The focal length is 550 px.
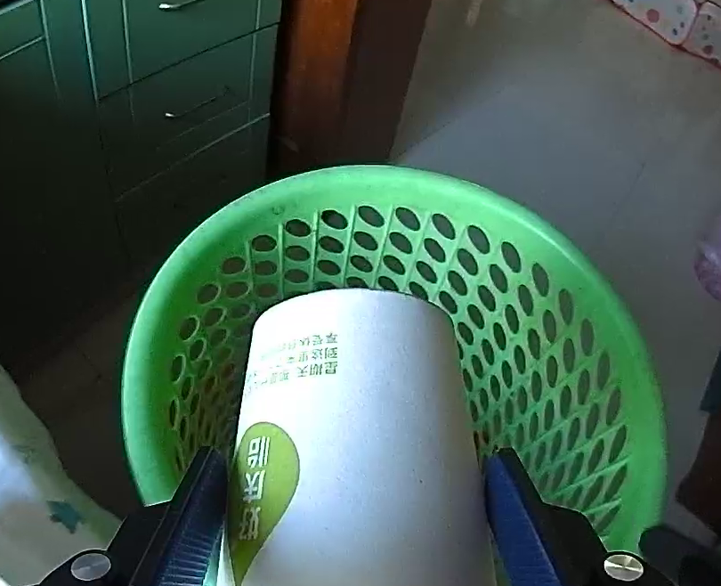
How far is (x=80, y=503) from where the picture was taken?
0.18m

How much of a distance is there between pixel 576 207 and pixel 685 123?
1.18m

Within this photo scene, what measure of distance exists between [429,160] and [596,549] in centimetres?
155.1

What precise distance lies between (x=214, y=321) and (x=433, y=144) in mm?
1431

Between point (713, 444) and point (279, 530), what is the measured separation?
4.433 feet

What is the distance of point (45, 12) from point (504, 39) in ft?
6.96

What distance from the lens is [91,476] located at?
0.88 m

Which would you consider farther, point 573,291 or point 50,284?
point 50,284

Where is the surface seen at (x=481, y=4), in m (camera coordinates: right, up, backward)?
(0.605, 1.456, -2.450)

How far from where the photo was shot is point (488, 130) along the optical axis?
1.73 m

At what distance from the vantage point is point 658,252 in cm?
154.4

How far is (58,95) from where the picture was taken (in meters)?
0.65

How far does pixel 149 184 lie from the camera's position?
0.94 meters

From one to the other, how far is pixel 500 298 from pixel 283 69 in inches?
34.14

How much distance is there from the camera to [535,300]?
33.8cm

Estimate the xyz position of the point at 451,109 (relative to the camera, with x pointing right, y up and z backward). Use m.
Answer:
(0.306, 0.619, -1.763)

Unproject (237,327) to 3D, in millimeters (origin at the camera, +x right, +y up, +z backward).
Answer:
(-74, -20, -327)

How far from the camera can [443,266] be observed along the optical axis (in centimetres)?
36.3

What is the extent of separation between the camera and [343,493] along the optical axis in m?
0.10

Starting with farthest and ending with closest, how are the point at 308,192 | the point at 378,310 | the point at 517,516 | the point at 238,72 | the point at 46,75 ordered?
the point at 238,72, the point at 46,75, the point at 308,192, the point at 378,310, the point at 517,516

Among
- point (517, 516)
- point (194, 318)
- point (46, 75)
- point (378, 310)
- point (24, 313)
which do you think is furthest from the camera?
point (24, 313)

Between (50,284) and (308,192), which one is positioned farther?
(50,284)

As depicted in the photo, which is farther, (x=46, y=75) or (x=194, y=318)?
(x=46, y=75)
